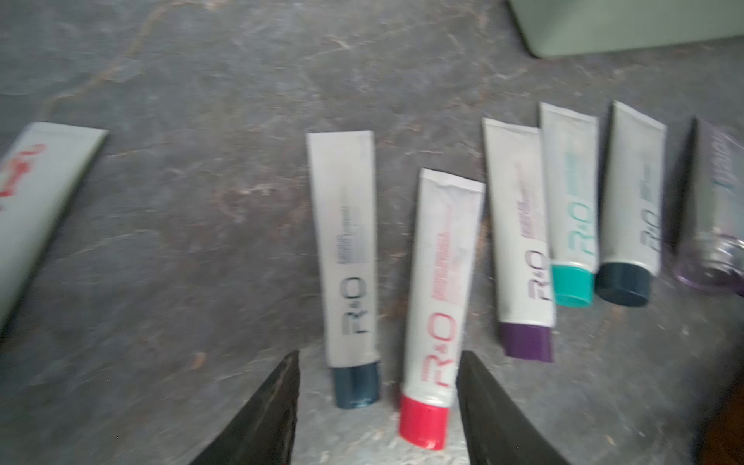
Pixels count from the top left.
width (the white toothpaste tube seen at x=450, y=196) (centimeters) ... 3
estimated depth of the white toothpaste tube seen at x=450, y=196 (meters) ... 0.19
